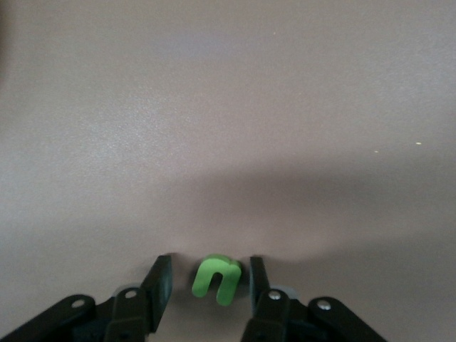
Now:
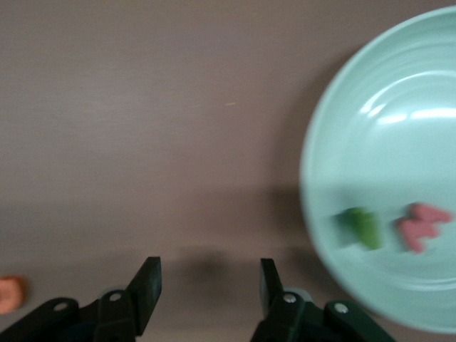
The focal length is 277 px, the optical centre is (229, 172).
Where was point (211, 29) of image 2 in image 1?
[386, 56]
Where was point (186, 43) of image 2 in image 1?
[357, 78]
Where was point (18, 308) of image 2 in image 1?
out of view
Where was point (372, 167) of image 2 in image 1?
out of view
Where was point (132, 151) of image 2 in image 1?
[307, 218]
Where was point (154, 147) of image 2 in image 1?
[334, 210]
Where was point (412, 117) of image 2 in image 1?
out of view
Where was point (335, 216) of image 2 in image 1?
out of view
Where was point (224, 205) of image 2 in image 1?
[429, 269]
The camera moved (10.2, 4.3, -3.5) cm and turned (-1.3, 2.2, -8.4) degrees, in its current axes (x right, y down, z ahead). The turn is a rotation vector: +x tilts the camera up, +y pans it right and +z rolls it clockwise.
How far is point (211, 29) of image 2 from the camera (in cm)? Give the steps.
Same point in image 1: (386, 56)
Lens distortion: small
Without the rotation = (386, 56) rotated by (1.3, -2.2, 8.4) degrees = (389, 74)
Shift in x = 389 - 211 = 178 px
Pixels from centre = 389 - 229 = 160 px
Depth = (focal length · move right - pixels from centre · move ahead) / shift = (277 · 10.2 - 160 · (-3.5)) / 178 = (2825.4 - (-560)) / 178 = 3385.4 / 178 = 19.0 cm
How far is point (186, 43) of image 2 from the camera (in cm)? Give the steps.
Same point in image 1: (357, 78)
Lens distortion: small
Without the rotation = (357, 78) rotated by (1.3, -2.2, 8.4) degrees = (358, 91)
Shift in x = 358 - 186 = 172 px
Pixels from centre = 358 - 229 = 129 px
Depth = (focal length · move right - pixels from centre · move ahead) / shift = (277 · 10.2 - 129 · (-3.5)) / 172 = (2825.4 - (-451.5)) / 172 = 3276.9 / 172 = 19.1 cm
